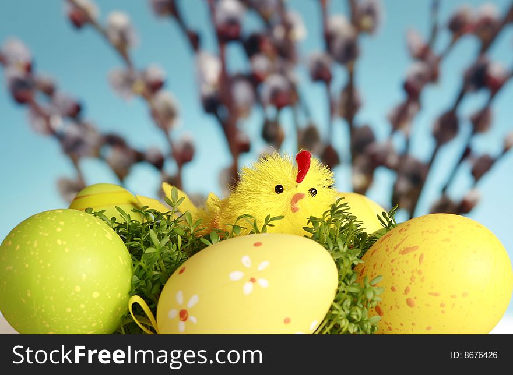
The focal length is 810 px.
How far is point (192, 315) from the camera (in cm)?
22.3
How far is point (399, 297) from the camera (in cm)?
24.1
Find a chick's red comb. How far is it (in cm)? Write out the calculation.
Pixel: (302, 165)
Edge pixels: (299, 183), (305, 149)
Size in the image = sqrt((305 - 299)^2 + (183 - 149)^2) = 35 px
Real size: about 1.1 cm
Distance from the camera = focal length * real size / size in the image = 810 * 1.1 / 35 = 25.5 cm
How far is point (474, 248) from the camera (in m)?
0.24
